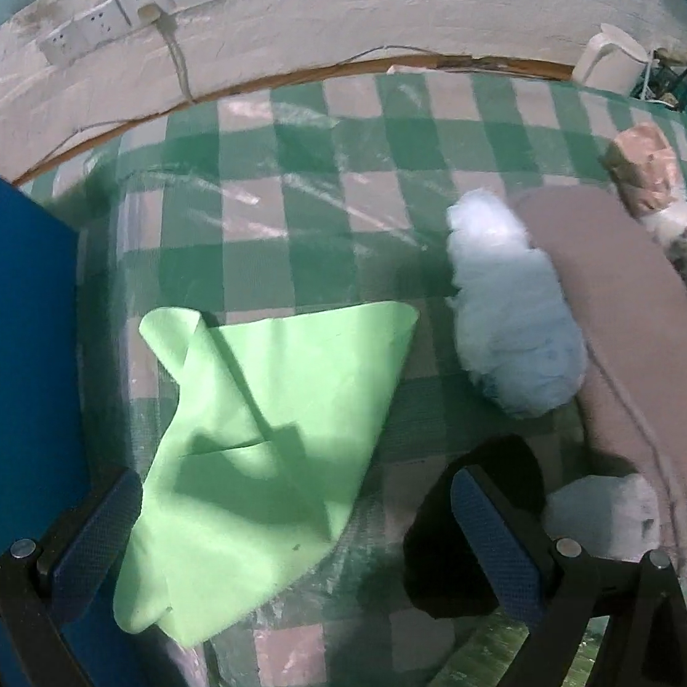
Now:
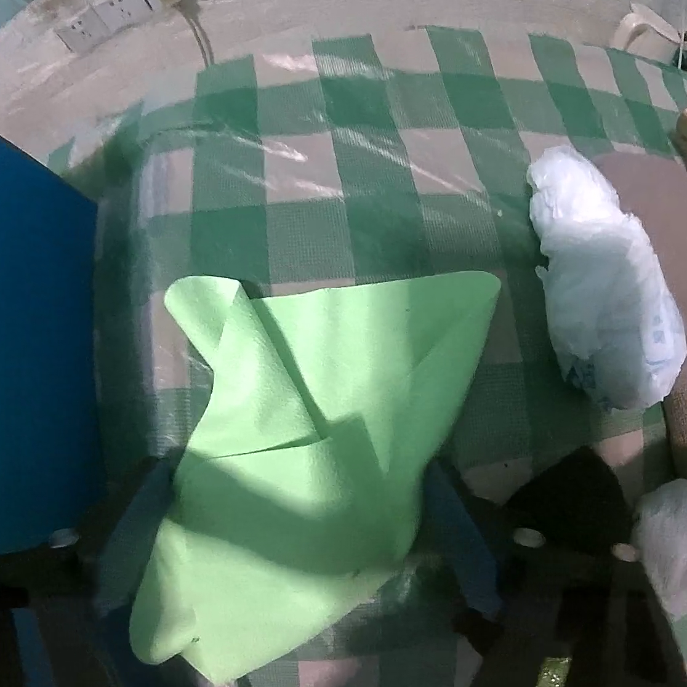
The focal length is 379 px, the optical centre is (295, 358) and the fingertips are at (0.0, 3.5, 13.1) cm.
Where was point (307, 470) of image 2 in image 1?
[254, 466]
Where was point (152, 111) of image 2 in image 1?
[127, 151]
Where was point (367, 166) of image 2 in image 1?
[309, 208]
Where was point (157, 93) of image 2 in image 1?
[133, 133]
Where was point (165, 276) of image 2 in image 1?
[139, 304]
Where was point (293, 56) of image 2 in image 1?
[252, 104]
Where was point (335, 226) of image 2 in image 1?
[280, 262]
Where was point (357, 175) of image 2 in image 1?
[300, 217]
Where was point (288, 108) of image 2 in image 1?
[245, 154]
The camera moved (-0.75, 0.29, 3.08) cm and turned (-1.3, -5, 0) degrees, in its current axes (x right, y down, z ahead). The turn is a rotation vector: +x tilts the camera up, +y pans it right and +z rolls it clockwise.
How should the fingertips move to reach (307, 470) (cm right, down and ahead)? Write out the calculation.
In image 1: (254, 466)
Lens distortion: too large to triangulate
Estimated depth ≈ 11.1 cm
Right of the camera = (x − centre x) × depth / focal length = (307 − 295) × 11.1 / 379 = 0.4 cm
Down from the camera = (y − centre y) × depth / focal length = (470 − 358) × 11.1 / 379 = 3.3 cm
Offset = (right, down, depth) − fingertips = (0.4, 3.3, 11.1) − (0.0, 3.5, 13.1) = (0.4, -0.2, -2.0) cm
If I closed now, would that point be between the fingertips? yes
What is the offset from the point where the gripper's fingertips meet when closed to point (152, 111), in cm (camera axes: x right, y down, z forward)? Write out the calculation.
In image 1: (127, 151)
Lens distortion: too large to triangulate
Estimated depth ≈ 15.4 cm
Right of the camera ≈ -7.3 cm
Down from the camera ≈ -12.7 cm
Offset = (right, down, depth) − fingertips = (-7.3, -12.7, 15.4) − (0.0, 3.5, 13.1) = (-7.3, -16.2, 2.3) cm
If I closed now, would that point be between the fingertips? no
